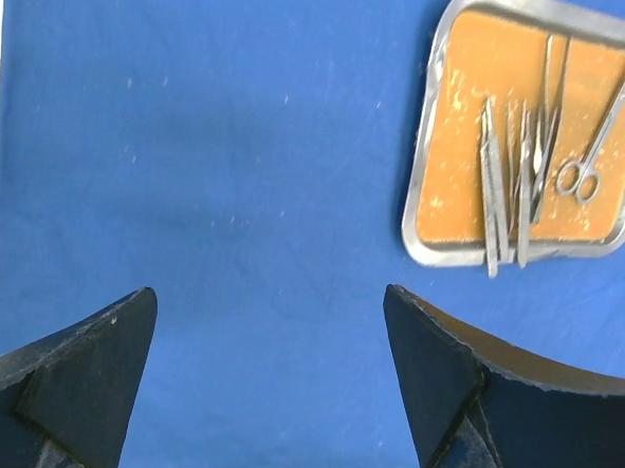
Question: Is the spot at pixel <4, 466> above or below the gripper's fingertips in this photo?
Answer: below

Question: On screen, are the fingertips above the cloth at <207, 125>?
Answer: no

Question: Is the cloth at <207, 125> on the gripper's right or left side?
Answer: left

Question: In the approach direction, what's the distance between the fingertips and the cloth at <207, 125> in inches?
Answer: 4.4 inches

